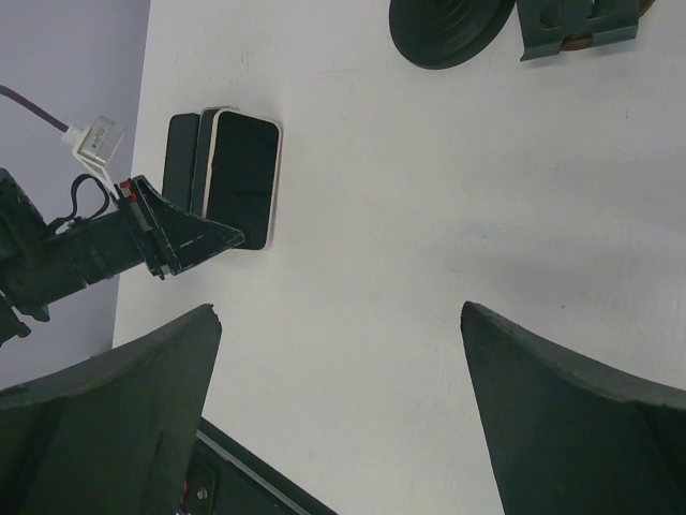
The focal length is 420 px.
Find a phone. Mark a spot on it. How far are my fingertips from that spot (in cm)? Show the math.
Where the fingertips would meet: at (340, 312), depth ~ 14.9 cm
Phone: at (241, 174), depth ~ 45.8 cm
Ahead = object depth - fingertip depth = 45.8 - 14.9 = 30.9 cm
Right of the fingertips ~ -11.1 cm
Down from the fingertips ~ -11.5 cm
Total distance = sqrt(ahead**2 + right**2 + down**2) = sqrt(30.9**2 + (-11.1)**2 + (-11.5)**2) = 34.8 cm
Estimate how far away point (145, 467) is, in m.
0.09
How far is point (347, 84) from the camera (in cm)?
42.3
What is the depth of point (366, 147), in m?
0.41
